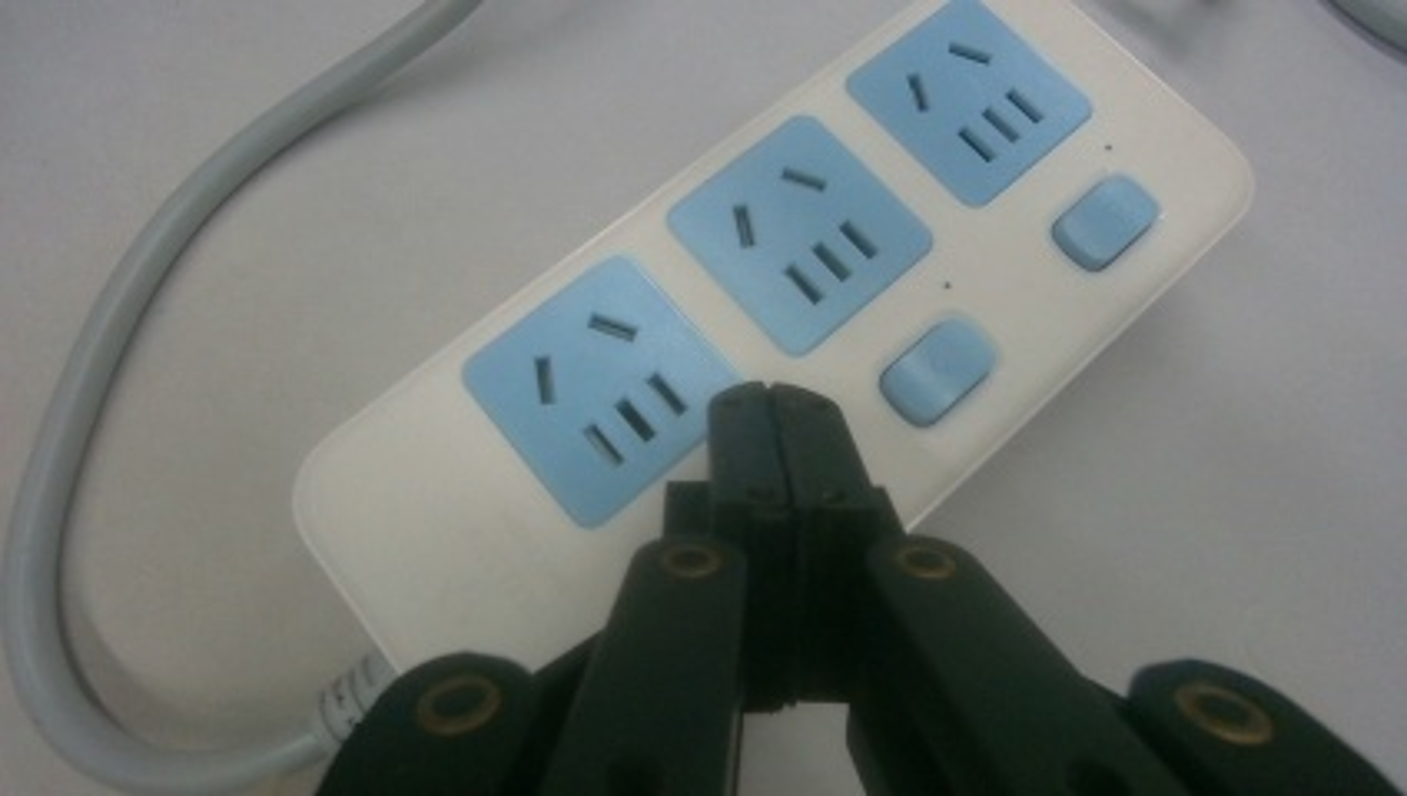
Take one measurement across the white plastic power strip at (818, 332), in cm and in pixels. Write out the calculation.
Physical span ≈ 16.5 cm
Edges: (382, 653), (1160, 81)
Apparent span = √((1160 − 382)² + (653 − 81)²) = 966 px
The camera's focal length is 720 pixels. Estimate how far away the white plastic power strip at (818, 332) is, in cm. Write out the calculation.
Distance = focal length × physical span ÷ apparent span = 720 × 16.5 ÷ 966 = 12.3 cm
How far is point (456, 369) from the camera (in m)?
0.115
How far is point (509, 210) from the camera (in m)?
0.156
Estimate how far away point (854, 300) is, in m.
0.119
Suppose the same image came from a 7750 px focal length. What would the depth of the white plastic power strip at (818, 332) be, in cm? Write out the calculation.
Distance = focal length × physical span ÷ apparent span = 7750 × 16.5 ÷ 966 = 132.4 cm
